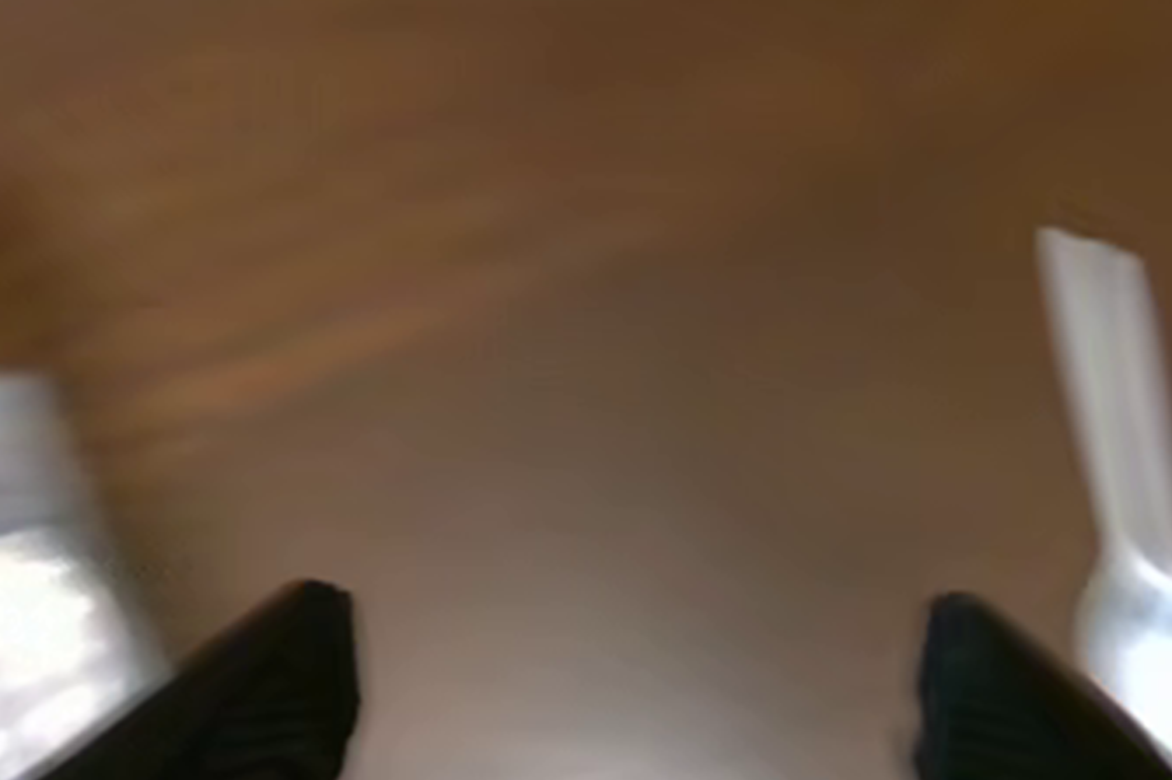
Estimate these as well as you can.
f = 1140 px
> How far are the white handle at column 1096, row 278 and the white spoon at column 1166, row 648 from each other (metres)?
about 0.117m
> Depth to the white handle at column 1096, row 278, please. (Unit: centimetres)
about 36.2cm
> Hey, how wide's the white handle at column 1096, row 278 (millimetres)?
about 31mm
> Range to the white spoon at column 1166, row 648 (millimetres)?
about 352mm
